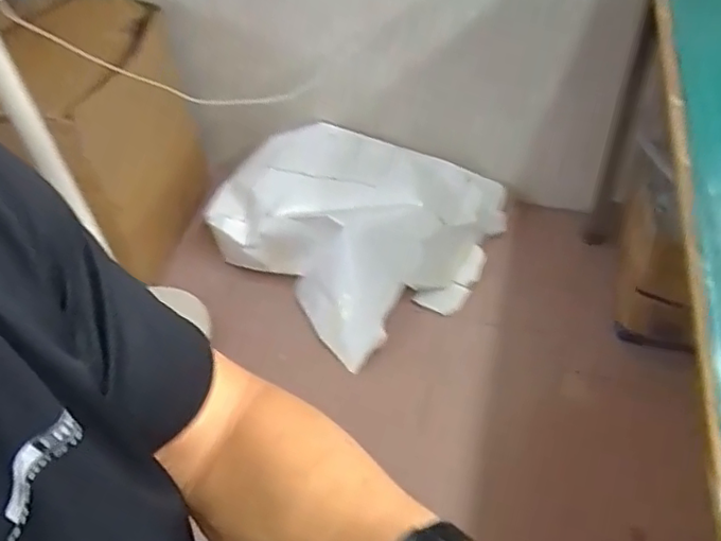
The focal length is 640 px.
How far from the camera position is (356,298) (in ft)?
4.66

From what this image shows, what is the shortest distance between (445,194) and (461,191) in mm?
69

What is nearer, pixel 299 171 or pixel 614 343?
pixel 614 343

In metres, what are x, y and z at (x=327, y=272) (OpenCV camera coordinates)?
(-0.074, 0.004, 1.426)

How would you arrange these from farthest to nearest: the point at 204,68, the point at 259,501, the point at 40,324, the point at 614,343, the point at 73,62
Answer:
the point at 204,68 > the point at 614,343 > the point at 73,62 > the point at 259,501 > the point at 40,324

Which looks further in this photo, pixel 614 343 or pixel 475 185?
pixel 475 185

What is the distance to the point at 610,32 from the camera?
1207 millimetres

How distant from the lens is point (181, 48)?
1632mm

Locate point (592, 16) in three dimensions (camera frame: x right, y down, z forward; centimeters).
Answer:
(43.1, -47.2, 119.5)

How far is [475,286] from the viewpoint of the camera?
4.901ft

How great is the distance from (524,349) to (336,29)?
2.788 ft

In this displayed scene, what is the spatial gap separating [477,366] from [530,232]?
38.6 centimetres

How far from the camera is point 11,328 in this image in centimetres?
23.9

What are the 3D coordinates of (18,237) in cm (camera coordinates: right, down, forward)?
(-13.2, -1.3, 24.8)

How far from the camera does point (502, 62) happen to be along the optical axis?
1.36m

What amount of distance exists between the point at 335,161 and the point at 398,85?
9.17 inches

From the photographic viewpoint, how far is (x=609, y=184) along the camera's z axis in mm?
1466

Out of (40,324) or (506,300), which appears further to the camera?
(506,300)

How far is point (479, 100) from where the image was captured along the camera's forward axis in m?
1.45

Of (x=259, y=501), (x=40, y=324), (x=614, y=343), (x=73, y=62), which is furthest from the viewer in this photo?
(x=614, y=343)

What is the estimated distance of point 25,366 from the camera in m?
0.24

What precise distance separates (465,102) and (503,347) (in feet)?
1.85

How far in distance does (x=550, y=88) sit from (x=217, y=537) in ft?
4.12
